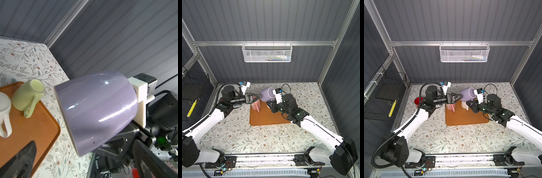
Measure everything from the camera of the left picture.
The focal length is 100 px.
How much is the width of the pale green mug at [26, 97]? In cm, please. Number only.
=> 8.1
Measure longest side of the pale green mug at [26, 97]. In cm, please. Number only.
=> 12.1
